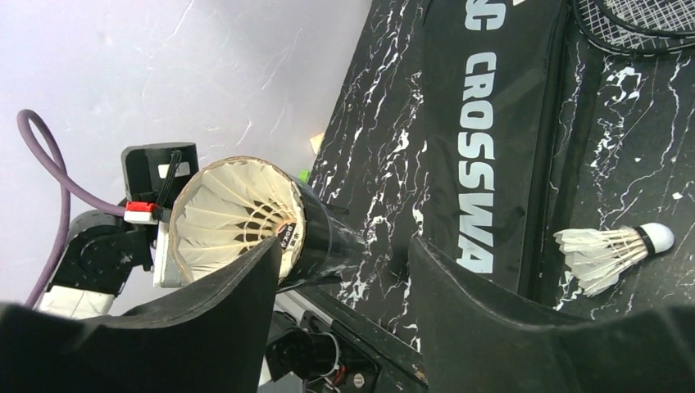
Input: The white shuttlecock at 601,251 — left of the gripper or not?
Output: nope
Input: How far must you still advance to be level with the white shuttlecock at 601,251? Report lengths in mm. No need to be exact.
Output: 96
